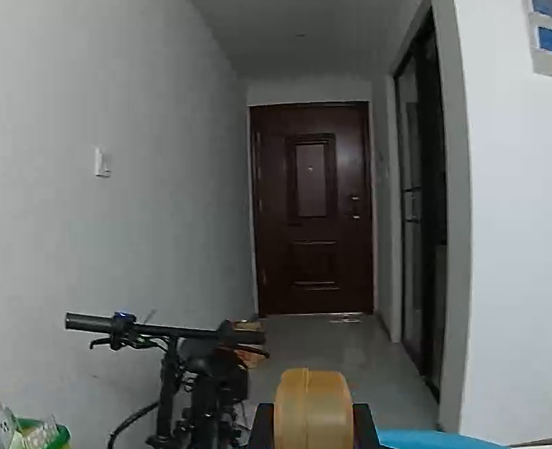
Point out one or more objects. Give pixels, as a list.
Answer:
- bicycle (193, 386)

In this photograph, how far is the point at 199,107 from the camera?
2.416 metres

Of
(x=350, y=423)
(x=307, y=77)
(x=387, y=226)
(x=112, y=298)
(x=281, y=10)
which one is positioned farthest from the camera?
(x=307, y=77)

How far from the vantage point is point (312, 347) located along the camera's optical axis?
10.213ft

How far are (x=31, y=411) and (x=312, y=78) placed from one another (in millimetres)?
3871

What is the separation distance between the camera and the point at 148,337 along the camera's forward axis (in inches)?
31.57

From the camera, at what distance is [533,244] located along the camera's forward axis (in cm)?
135.2

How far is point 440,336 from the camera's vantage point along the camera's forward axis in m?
2.180

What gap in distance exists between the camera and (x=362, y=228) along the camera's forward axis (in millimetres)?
4018

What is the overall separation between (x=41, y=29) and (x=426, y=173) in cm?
210.3

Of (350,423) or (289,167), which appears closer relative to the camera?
(350,423)

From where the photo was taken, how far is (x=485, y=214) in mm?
1378

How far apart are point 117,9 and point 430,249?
2.066 meters

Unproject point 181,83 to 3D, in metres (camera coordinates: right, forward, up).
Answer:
(-0.507, 2.095, 0.772)

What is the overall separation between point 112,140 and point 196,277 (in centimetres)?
109.0

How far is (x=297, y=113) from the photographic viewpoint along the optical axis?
4.064 meters

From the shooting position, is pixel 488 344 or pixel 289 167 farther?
pixel 289 167

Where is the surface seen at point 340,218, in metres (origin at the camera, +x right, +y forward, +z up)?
(0.627, 4.045, 0.062)
